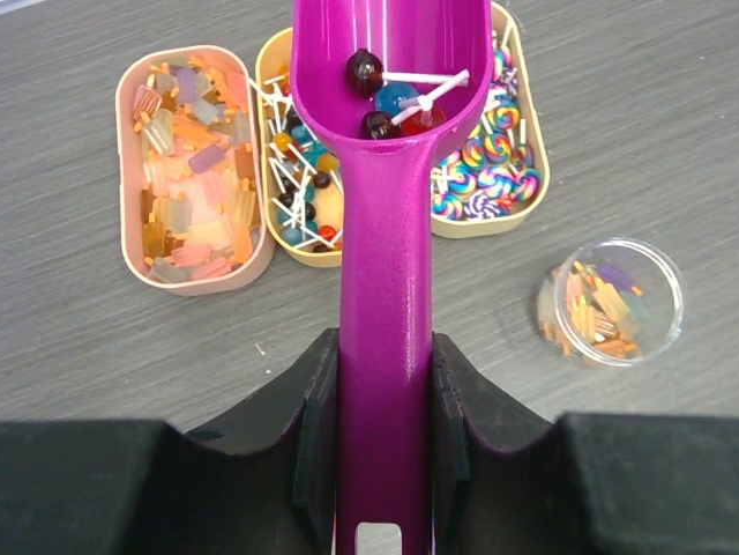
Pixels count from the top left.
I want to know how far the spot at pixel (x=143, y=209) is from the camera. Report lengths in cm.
It's about 38.4 centimeters away.
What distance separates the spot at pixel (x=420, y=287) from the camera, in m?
The spot at pixel (x=420, y=287) sits about 0.119 meters away.
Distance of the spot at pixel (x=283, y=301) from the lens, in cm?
It's 38.2 centimeters away.
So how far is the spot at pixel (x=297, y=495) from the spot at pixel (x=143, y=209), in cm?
Estimated: 36.1 centimeters.
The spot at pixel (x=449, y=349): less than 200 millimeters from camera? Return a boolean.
true
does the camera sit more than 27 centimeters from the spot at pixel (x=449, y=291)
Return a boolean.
true
